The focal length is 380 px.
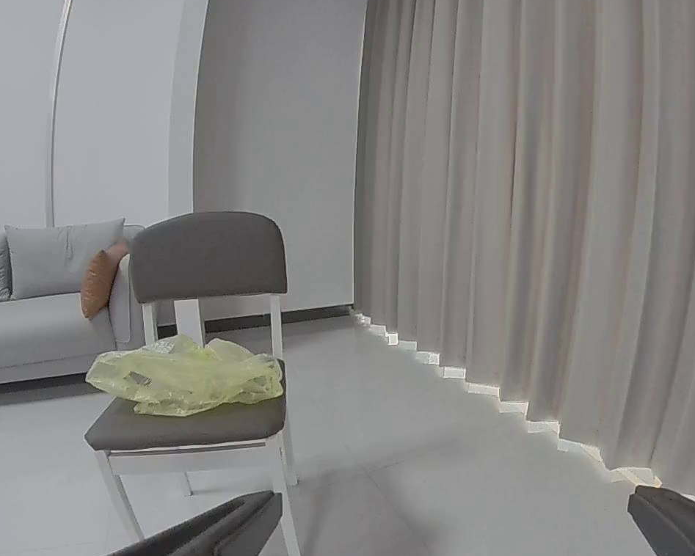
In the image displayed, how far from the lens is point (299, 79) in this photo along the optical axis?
2584mm

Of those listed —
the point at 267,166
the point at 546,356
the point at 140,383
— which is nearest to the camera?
the point at 140,383

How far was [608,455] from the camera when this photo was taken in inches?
37.64

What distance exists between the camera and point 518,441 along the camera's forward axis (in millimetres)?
1222

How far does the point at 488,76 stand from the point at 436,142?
18.23 inches

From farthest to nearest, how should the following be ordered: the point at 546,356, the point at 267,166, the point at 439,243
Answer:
the point at 267,166, the point at 439,243, the point at 546,356

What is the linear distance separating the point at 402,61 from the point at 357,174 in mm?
870

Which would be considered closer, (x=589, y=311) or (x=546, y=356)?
(x=589, y=311)

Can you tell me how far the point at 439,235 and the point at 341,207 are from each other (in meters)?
1.114

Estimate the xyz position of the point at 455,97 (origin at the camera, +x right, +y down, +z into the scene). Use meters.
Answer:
(0.473, -0.862, 1.673)

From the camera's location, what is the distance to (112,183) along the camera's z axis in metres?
2.242

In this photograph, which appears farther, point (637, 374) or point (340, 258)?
point (340, 258)

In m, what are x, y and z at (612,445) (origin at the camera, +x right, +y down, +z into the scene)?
(0.823, 0.539, 0.945)

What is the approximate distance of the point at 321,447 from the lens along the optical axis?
1.303 meters

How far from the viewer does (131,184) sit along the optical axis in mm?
2272

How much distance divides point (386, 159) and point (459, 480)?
6.261 ft

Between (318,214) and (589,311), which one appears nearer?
(589,311)

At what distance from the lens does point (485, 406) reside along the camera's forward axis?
1516mm

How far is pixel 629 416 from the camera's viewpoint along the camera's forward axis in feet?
2.988

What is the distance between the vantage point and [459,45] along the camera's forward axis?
1.625m

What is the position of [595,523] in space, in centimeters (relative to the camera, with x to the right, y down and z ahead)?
(64.8, 68.3, 76.8)

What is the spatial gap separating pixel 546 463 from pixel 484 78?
1.562 metres

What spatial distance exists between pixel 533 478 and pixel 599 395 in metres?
0.361
